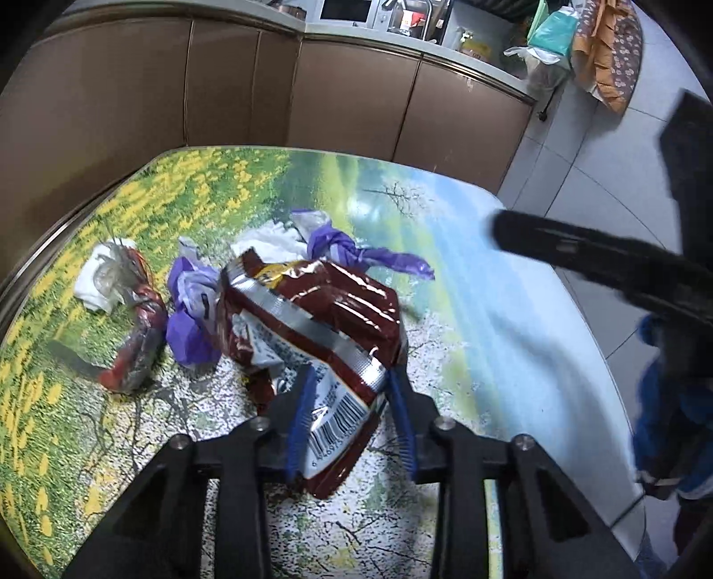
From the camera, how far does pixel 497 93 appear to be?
0.67m

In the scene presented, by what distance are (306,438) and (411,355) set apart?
0.09 meters

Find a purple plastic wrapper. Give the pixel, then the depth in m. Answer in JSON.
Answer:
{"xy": [192, 329], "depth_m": 0.117}

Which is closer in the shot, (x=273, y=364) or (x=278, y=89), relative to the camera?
(x=273, y=364)

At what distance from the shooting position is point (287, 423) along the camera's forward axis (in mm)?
78

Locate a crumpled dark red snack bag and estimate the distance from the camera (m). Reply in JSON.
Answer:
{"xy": [311, 311], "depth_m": 0.115}

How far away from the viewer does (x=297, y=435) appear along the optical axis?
0.255 feet

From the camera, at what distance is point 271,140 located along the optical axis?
0.86 meters

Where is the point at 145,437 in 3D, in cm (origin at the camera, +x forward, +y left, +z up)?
(9.4, 10.3, -6.9)

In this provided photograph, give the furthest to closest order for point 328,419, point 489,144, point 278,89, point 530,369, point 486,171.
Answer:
point 486,171
point 489,144
point 278,89
point 530,369
point 328,419

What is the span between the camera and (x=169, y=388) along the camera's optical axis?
0.12m

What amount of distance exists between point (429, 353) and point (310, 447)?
102 mm

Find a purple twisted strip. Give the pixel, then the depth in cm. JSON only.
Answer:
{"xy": [356, 254], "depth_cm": 17.2}

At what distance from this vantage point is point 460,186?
0.41 meters

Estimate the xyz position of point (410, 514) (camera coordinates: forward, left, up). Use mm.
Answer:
(98, -27, -102)

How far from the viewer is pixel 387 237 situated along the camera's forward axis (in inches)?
9.78

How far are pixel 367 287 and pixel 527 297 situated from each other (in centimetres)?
19.9

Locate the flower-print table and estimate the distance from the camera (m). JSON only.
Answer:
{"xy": [490, 338], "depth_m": 0.186}

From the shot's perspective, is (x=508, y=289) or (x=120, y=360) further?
(x=508, y=289)

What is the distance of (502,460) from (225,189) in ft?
1.05

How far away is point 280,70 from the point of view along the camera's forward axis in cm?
66.9

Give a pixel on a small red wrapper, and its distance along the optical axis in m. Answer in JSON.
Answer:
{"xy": [133, 351], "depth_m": 0.104}
